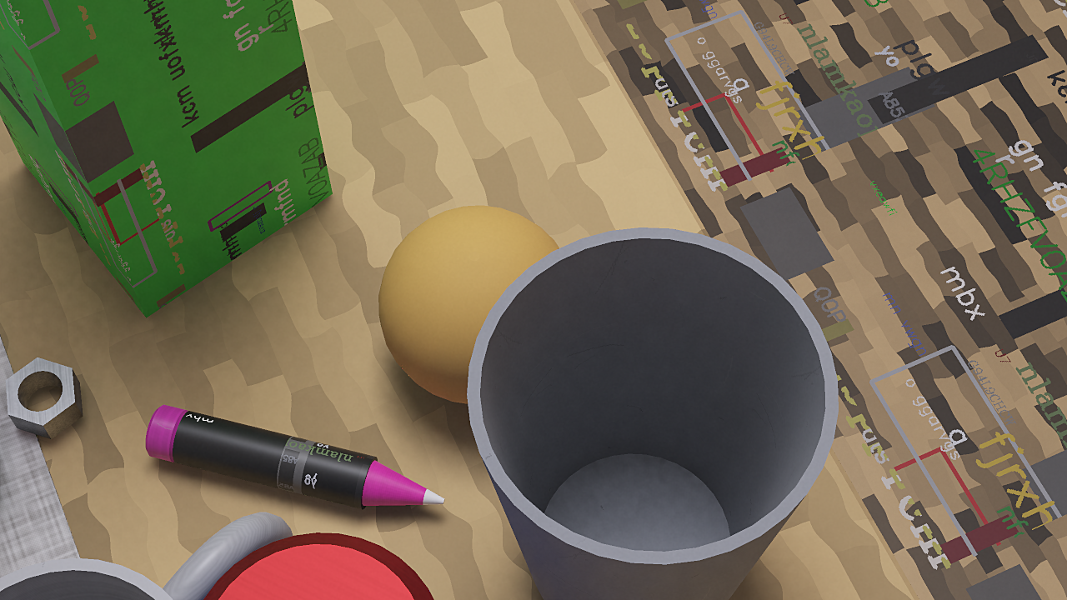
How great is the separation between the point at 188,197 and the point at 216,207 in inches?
0.57

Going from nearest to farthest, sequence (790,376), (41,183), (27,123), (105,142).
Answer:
1. (790,376)
2. (105,142)
3. (27,123)
4. (41,183)

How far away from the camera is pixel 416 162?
0.57 metres

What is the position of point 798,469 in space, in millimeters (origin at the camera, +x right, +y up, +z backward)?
(63, -40, -428)

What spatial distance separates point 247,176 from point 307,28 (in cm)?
8.9

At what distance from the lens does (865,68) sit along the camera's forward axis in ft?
4.94

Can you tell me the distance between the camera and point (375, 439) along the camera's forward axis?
1.726 ft

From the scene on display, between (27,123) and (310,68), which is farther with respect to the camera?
(310,68)

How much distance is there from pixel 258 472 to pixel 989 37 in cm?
114.3

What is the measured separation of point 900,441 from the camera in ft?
4.42

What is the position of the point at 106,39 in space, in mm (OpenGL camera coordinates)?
(-104, 63, -439)

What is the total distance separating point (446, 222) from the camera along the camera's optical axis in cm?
50.0

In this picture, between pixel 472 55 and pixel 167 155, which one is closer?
pixel 167 155

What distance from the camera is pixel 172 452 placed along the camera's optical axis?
512 millimetres

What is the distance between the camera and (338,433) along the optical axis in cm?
52.7

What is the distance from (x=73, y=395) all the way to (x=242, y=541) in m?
0.10

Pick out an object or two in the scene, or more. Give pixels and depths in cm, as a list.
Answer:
- marker (279, 461): 50.7 cm

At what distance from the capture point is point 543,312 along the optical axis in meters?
0.44
